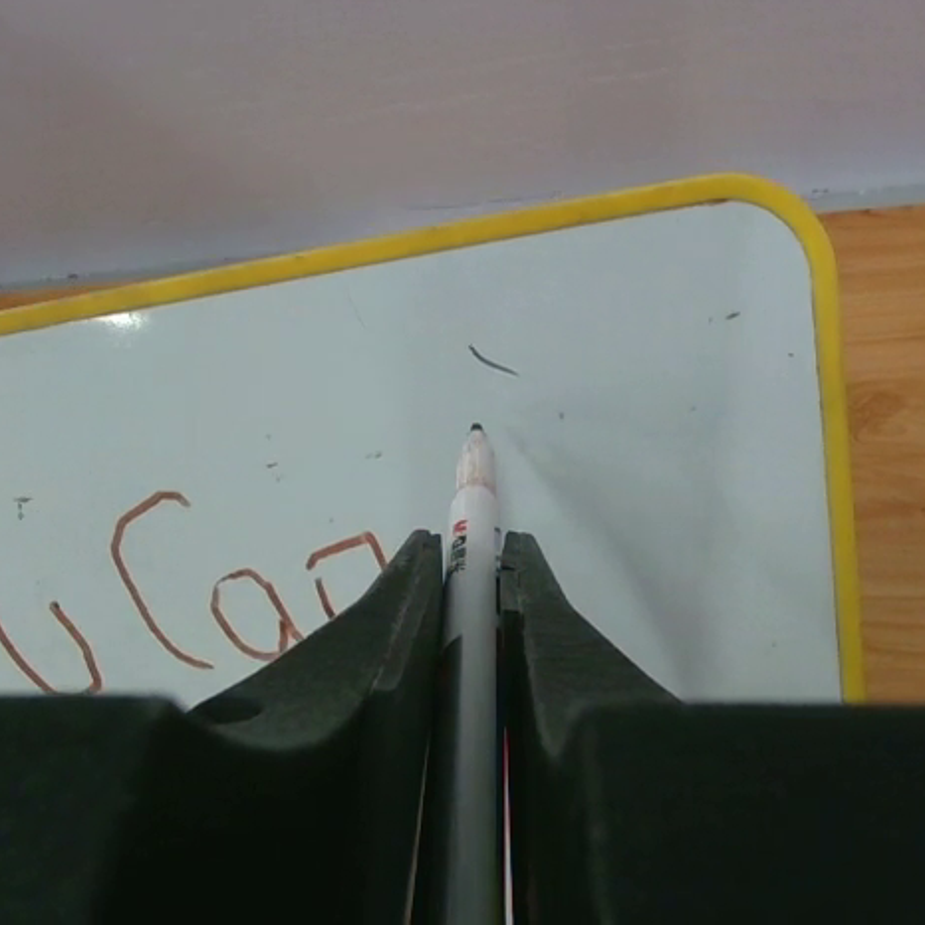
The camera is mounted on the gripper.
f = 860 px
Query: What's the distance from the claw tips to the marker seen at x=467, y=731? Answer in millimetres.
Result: 51 millimeters.
